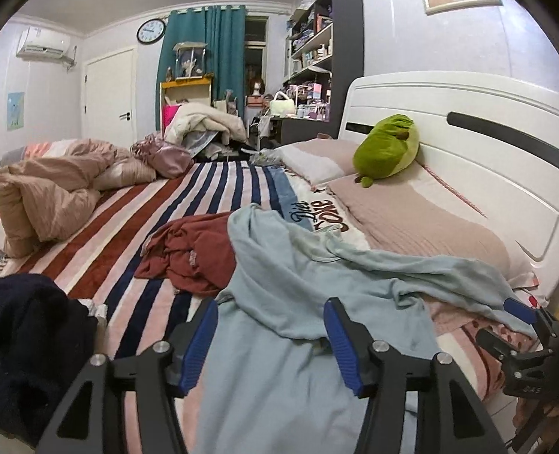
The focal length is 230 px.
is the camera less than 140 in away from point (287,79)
Yes.
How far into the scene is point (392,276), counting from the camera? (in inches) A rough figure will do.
Depth: 15 in.
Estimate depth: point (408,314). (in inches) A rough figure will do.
12 in, roughly.
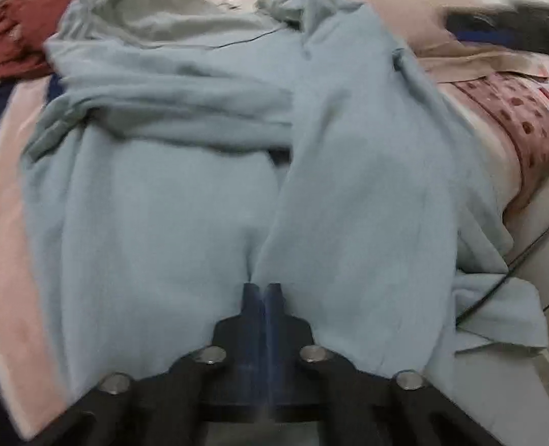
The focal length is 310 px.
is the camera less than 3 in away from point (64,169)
No.
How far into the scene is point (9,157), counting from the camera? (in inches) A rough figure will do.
Depth: 6 in.
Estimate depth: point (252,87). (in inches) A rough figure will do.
7 in, roughly.
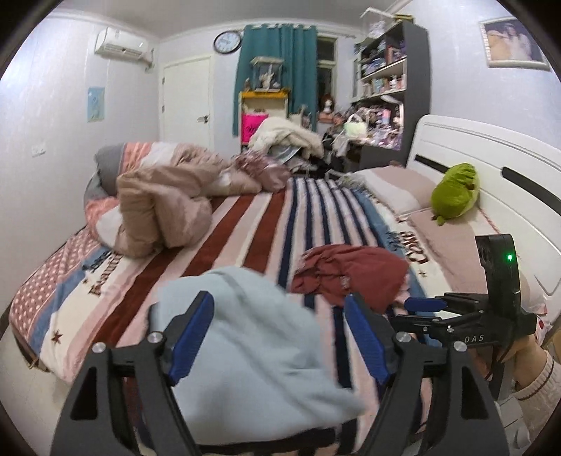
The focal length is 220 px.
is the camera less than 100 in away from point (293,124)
Yes.
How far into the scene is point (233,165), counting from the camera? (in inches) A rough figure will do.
Depth: 44 in.
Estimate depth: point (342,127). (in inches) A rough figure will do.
91 in, roughly.
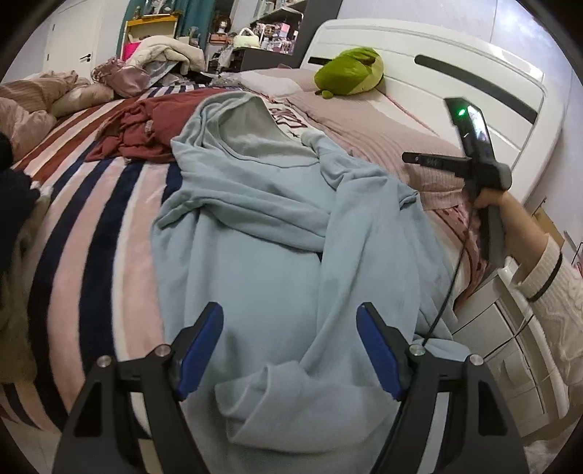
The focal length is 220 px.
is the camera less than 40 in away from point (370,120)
Yes.
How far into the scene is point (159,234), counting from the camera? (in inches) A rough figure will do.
Depth: 7 in.
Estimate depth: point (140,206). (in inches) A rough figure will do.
8 in, roughly.
